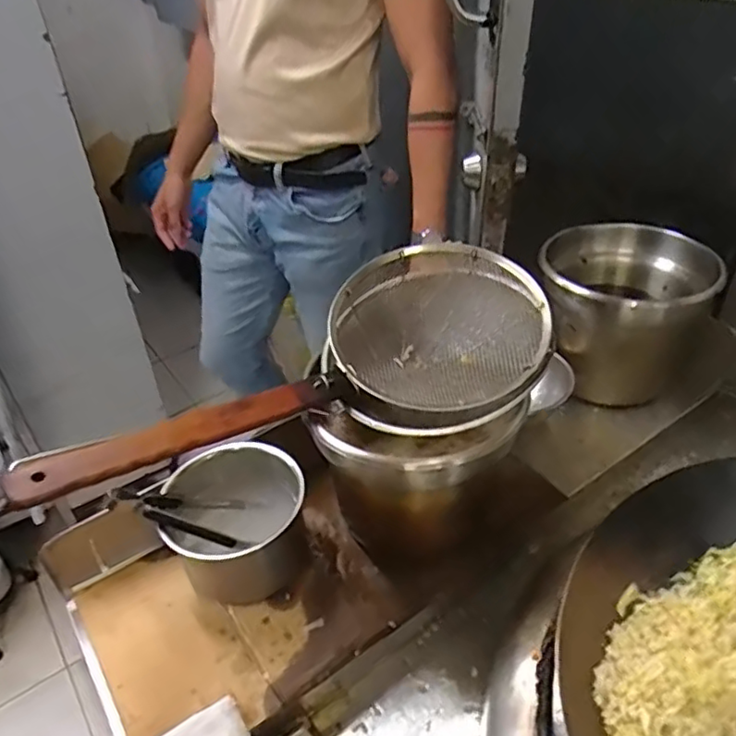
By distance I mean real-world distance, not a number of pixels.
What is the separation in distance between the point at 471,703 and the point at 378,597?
13.9 cm

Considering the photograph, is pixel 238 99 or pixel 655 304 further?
pixel 238 99

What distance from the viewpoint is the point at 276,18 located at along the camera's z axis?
35.09 inches

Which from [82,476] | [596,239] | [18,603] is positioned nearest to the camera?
[82,476]

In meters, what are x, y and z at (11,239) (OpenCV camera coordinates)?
(-0.601, -0.218, 1.041)

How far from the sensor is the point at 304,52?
93.9 cm

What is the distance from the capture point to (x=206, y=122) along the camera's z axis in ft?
3.979

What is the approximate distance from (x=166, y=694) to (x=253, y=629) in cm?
9.9

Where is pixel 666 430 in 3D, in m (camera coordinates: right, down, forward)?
(0.409, 0.086, 0.846)

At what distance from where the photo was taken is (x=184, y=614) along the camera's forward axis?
644 millimetres

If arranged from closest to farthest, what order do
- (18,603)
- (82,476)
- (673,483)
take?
(82,476), (673,483), (18,603)

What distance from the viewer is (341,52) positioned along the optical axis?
951 mm

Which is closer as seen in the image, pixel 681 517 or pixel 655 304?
pixel 681 517

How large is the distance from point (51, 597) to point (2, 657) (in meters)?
0.147

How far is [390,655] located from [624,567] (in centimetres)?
27.7

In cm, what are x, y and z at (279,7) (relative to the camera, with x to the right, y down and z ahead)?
(-12.7, -51.9, 88.9)

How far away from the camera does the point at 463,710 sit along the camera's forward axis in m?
0.631

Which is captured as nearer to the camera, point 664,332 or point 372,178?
point 664,332

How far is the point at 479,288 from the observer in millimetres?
715

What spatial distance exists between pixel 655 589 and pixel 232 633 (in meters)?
0.410

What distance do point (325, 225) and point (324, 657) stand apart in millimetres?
718

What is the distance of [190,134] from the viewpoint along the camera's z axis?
1239mm

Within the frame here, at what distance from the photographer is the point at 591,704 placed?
0.455 m
